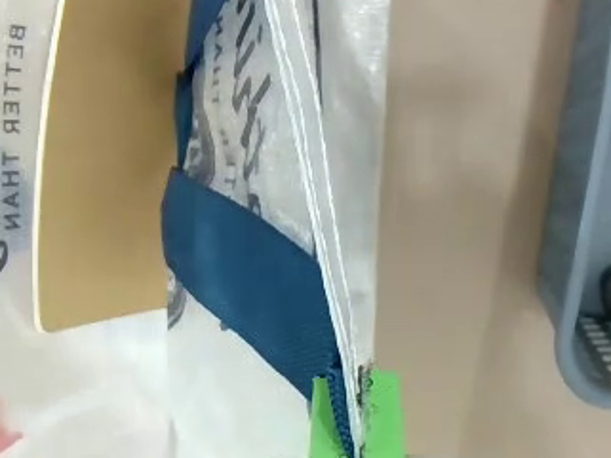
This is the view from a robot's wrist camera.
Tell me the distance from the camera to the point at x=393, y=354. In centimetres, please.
About 37.1 cm from the camera.
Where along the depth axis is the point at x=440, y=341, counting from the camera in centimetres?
Its depth is about 36.6 cm.
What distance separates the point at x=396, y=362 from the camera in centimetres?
37.1 cm from the camera.
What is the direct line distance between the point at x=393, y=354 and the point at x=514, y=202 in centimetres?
~10.6 cm
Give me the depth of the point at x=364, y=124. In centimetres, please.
34.7 cm.
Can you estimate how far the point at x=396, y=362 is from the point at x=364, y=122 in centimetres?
Straight line: 13.1 cm.
